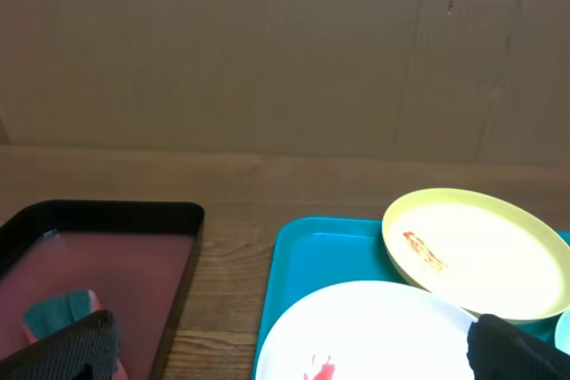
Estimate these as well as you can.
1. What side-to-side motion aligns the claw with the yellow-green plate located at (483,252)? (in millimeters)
Right: 201 millimeters
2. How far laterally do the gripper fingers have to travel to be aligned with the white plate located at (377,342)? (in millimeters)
Right: 65 millimeters
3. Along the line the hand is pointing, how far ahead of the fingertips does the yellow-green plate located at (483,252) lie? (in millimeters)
253 millimeters
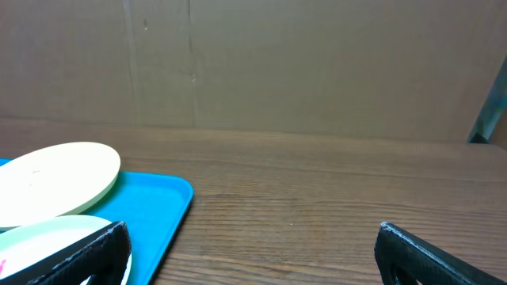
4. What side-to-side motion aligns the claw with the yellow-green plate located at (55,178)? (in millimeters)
Left: 315 millimeters
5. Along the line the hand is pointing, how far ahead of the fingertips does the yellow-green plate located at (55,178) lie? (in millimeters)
270 millimeters
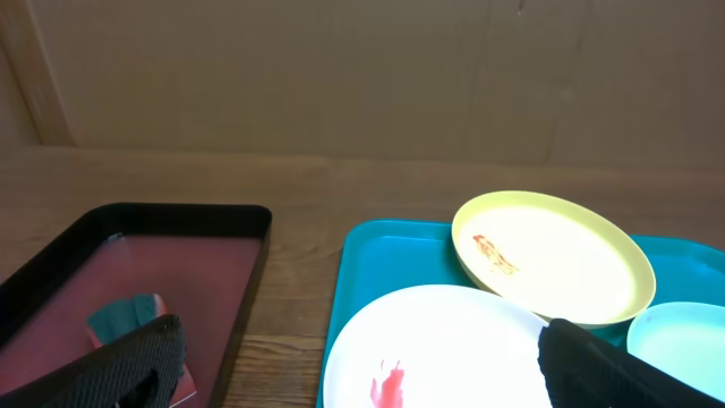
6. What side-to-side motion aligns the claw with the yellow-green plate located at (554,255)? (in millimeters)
Right: 201 millimeters
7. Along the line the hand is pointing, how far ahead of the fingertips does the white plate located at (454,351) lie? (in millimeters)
133 millimeters
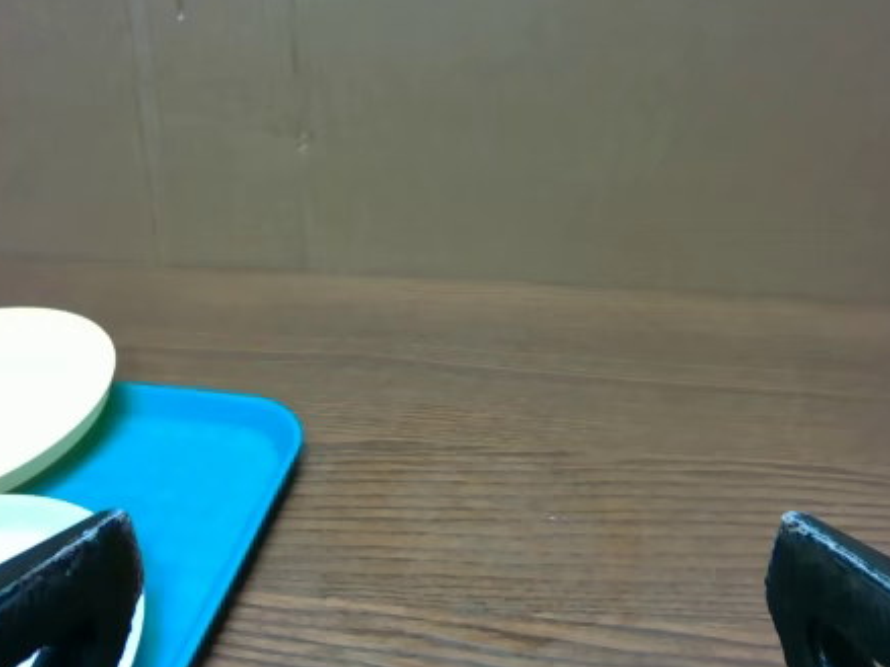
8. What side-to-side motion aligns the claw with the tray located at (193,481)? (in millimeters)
Left: 142 millimeters
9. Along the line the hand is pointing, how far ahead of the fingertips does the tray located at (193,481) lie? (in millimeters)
214 millimeters
